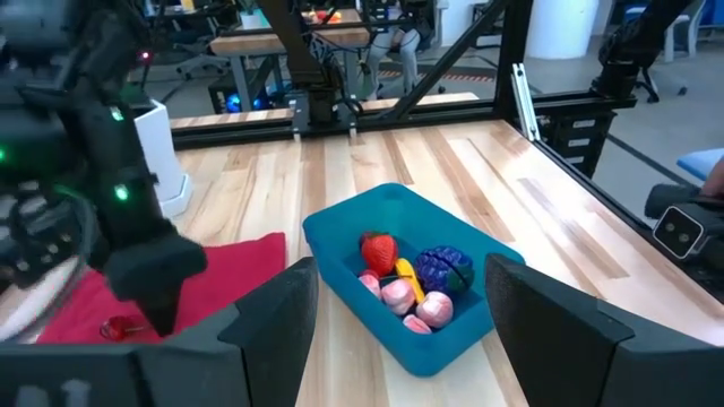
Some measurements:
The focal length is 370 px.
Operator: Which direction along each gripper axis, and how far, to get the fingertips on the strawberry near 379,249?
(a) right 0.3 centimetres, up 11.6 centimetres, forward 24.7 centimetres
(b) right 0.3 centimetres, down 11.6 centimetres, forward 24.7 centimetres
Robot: b
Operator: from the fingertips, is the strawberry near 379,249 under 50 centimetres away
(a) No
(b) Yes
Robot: b
